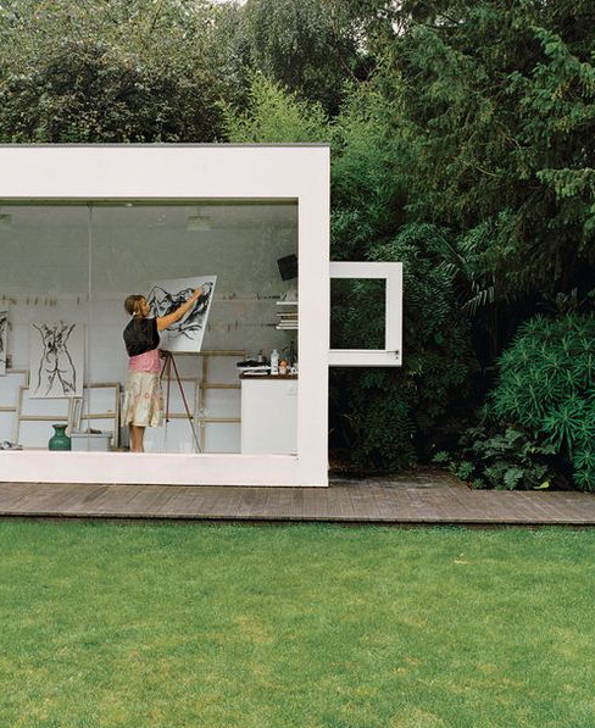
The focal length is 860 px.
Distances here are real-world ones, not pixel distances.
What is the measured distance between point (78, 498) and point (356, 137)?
251 inches

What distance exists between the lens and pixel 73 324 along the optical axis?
30.4 ft

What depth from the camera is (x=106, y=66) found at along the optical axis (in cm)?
1887

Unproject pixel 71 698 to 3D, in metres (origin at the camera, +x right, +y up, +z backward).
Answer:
(-0.96, -1.42, -3.65)

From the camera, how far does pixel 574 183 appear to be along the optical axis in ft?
25.9

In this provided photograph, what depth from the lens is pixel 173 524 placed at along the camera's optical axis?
6941 millimetres

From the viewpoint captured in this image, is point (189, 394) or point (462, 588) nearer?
point (462, 588)

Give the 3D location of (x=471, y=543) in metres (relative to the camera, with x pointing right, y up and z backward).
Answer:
(1.30, -1.34, -6.49)

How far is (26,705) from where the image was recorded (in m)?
3.57

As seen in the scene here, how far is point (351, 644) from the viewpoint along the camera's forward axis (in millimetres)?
4337

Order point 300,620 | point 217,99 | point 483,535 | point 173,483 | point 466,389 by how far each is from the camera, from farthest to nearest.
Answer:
point 217,99
point 466,389
point 173,483
point 483,535
point 300,620

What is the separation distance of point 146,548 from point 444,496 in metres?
3.18

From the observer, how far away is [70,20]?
63.7 ft

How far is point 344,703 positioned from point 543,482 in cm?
556

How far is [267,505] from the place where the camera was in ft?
24.9

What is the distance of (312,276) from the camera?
8.56m

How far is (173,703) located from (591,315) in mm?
7160

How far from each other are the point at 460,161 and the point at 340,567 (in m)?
5.14

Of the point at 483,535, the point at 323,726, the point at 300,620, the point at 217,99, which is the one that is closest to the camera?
the point at 323,726

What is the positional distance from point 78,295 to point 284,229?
2.33 metres

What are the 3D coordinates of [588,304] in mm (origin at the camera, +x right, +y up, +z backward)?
(3413, 703, -10158)

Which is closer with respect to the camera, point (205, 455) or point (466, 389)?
point (205, 455)

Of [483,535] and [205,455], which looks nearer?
[483,535]
